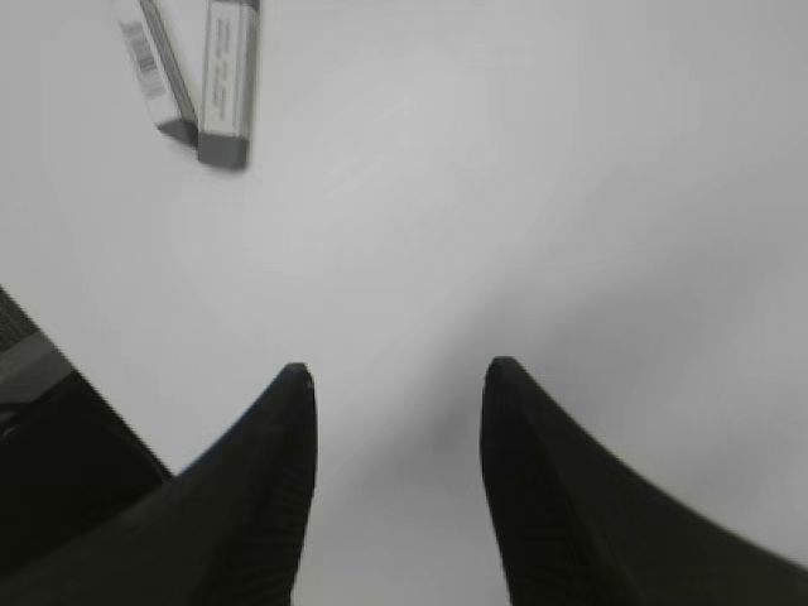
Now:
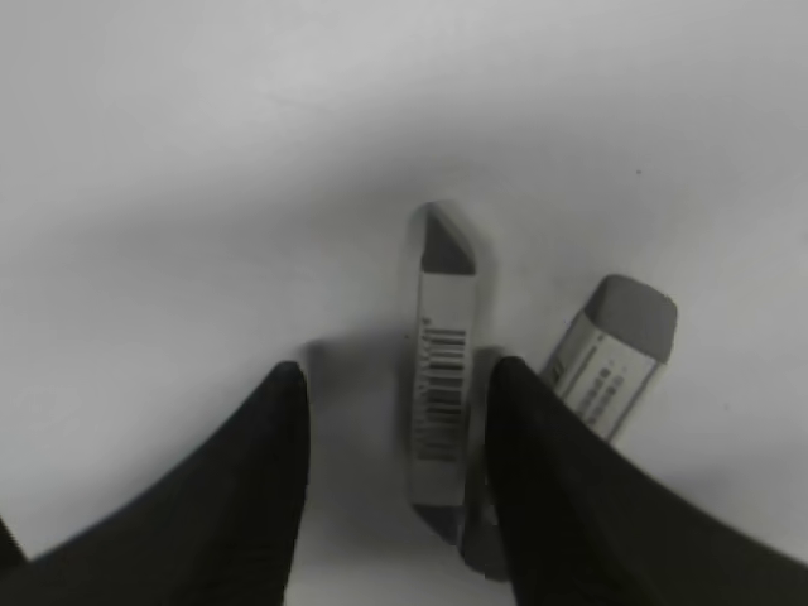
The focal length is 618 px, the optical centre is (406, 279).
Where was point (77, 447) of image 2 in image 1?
[13, 195]
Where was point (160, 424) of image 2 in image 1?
[49, 161]
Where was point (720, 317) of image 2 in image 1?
out of view
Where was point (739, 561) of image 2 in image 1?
on the gripper
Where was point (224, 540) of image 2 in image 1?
on the gripper
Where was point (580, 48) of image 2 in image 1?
out of view
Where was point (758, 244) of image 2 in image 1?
out of view
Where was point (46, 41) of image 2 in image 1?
out of view
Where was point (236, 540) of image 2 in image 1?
on the gripper
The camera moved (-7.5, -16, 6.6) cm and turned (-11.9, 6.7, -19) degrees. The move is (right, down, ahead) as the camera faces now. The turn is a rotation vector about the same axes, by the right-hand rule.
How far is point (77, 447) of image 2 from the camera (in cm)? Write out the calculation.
In image 1: (13, 195)
Lens distortion: small
With the camera's turn undone = (13, 195) rotated by (11.9, -6.7, 19) degrees = (-51, -115)
Shift in y = -115 - 447 = -562 px
Pixels from centre = -115 - 279 = -394 px
Depth = (focal length * move down - pixels from centre * move ahead) / shift = (618 * (-16) - (-394) * 6.6) / (-562) = (-9888 - (-2600.4)) / (-562) = -7287.6 / (-562) = 13.0 cm
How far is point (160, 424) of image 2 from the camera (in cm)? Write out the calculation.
In image 1: (49, 161)
Lens distortion: small
With the camera's turn undone = (49, 161) rotated by (11.9, -6.7, 19) degrees = (1, -140)
Shift in y = -140 - 424 = -564 px
Pixels from centre = -140 - 279 = -419 px
Depth = (focal length * move down - pixels from centre * move ahead) / shift = (618 * (-16) - (-419) * 6.6) / (-564) = (-9888 - (-2765.4)) / (-564) = -7122.6 / (-564) = 12.6 cm
